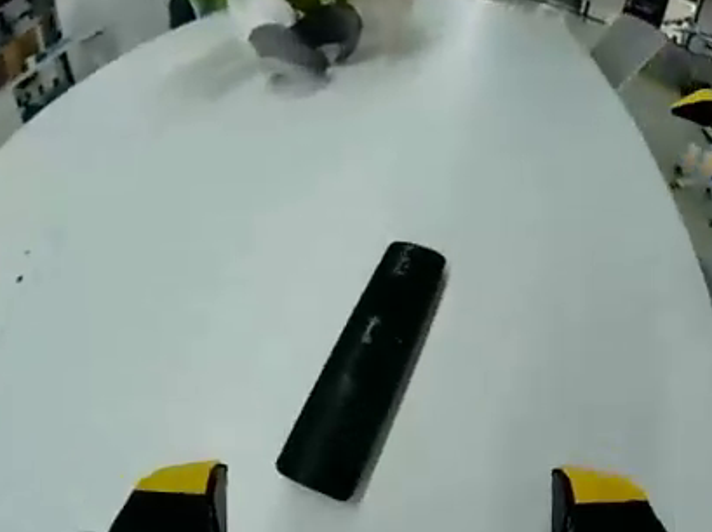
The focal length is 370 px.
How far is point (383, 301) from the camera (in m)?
0.20
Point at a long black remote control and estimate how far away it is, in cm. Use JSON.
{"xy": [336, 430], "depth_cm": 16.1}
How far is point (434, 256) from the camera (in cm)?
22.6
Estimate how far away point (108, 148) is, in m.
0.33
